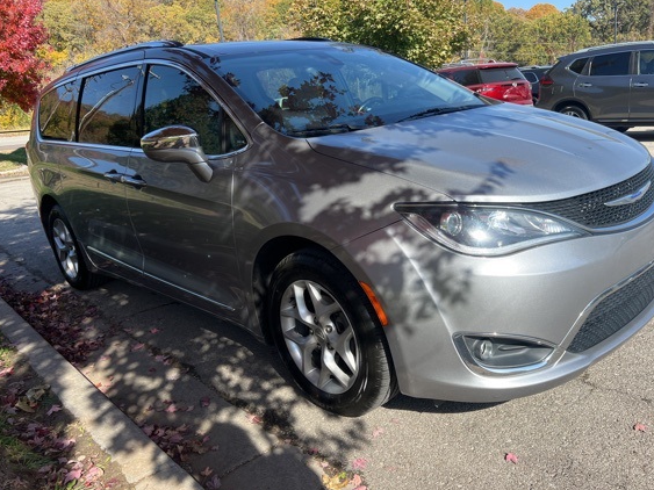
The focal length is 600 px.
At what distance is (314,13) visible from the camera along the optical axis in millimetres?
15143

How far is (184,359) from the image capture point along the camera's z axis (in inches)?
152

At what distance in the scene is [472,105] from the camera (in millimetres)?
3815

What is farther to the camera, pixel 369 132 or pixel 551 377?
pixel 369 132

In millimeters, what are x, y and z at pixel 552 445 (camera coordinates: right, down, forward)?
(992, 882, 2629)

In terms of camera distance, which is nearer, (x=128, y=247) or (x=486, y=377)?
(x=486, y=377)

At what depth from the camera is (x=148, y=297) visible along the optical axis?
5093 millimetres

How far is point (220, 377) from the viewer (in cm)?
360

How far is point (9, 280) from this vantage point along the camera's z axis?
19.5 ft

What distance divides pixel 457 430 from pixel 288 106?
6.15 feet

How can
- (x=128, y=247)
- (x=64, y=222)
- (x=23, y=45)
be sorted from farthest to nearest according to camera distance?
(x=23, y=45) → (x=64, y=222) → (x=128, y=247)

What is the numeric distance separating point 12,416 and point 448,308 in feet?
7.90

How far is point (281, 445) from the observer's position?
2.89 m

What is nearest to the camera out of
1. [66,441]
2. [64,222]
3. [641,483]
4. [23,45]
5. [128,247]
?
[641,483]

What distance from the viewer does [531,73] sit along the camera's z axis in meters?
22.0

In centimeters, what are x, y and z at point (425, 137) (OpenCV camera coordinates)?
(49, -53, 295)

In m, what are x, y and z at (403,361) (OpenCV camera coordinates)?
(0.32, 0.49, 2.53)

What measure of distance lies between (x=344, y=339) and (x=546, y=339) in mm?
891

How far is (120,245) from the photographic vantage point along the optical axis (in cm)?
429

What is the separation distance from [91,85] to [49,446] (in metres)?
2.74

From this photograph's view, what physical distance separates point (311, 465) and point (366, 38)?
12.9 meters

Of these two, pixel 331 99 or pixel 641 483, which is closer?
pixel 641 483

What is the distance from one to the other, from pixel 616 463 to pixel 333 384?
4.22 feet
